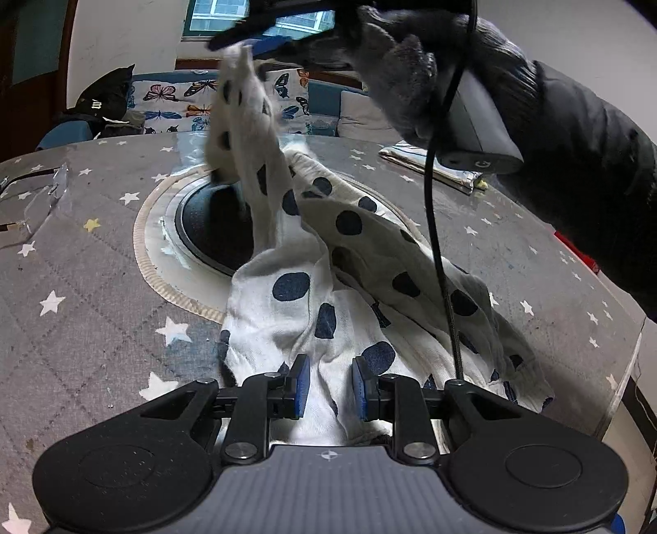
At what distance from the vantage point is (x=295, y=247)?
0.20 metres

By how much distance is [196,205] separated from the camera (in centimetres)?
29.5

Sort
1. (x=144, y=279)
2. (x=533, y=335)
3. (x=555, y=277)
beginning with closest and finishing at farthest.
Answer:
1. (x=144, y=279)
2. (x=533, y=335)
3. (x=555, y=277)

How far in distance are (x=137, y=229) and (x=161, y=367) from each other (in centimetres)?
15.6

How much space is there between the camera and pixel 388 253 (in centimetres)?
21.9

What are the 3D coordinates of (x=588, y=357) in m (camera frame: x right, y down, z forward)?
(0.297, 0.081, 0.253)

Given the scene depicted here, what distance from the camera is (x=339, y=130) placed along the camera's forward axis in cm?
199.3

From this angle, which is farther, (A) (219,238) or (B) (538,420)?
(A) (219,238)

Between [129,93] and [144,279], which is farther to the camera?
[129,93]

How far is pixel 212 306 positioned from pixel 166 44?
223.3 cm

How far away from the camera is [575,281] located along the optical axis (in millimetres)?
400

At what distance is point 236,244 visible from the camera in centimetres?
25.8

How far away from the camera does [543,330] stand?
26.8 centimetres

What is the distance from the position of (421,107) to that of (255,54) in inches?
6.19

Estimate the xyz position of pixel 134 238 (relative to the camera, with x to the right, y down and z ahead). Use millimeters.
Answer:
(-171, -43, 234)

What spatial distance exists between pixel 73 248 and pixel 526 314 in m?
0.45

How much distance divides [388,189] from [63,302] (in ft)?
1.41

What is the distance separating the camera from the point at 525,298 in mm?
307

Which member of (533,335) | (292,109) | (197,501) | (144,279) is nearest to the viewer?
(197,501)

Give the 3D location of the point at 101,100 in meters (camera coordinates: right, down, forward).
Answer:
(-1.316, -1.084, 1.180)

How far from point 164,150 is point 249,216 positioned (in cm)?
25.1

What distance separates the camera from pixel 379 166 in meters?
0.53

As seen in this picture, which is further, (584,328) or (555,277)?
(555,277)
